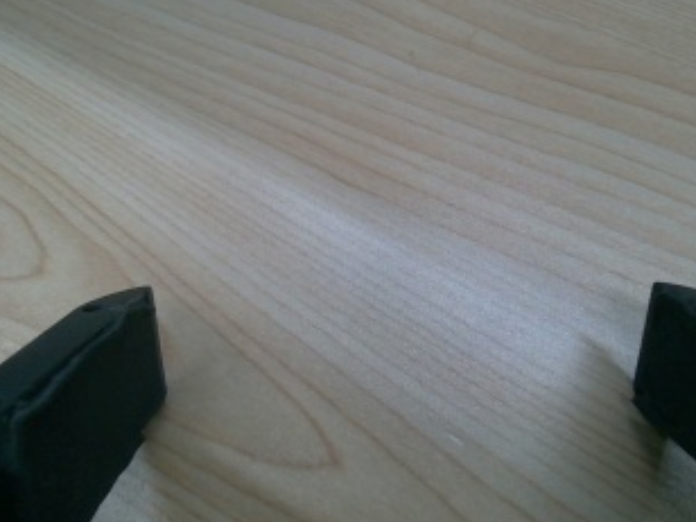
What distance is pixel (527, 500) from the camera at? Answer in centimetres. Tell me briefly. From the viewpoint of this photo, pixel (527, 500) is 9.8 centimetres away.
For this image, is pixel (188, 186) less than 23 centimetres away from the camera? yes
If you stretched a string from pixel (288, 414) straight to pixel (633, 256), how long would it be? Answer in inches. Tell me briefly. The straight-line distance between pixel (288, 414) and pixel (633, 256) is 3.7 inches.
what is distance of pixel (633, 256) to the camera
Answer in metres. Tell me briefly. From the lens, pixel (633, 256) is about 0.123 metres away.
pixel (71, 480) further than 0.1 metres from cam no
